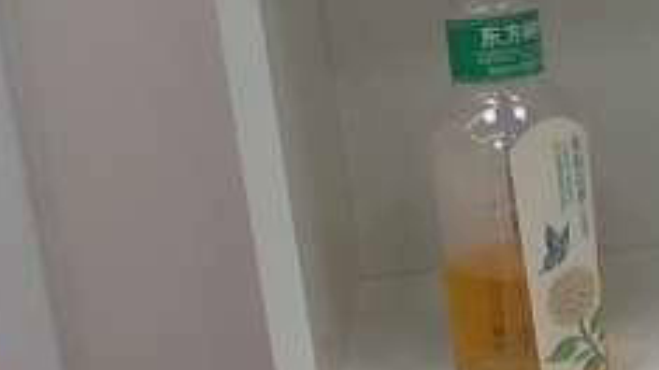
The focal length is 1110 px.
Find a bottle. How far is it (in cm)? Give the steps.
Location: (514, 161)
Opposite edges: (434, 186), (590, 170)
Apparent size = √((590 - 434)² + (186 - 170)²) = 157 px
Real size ≈ 6.8 cm
Depth = focal length × real size / apparent size = 1110 × 6.8 / 157 = 48.1 cm
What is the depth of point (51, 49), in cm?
72.1
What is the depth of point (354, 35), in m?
0.693
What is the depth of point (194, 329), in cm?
75.2
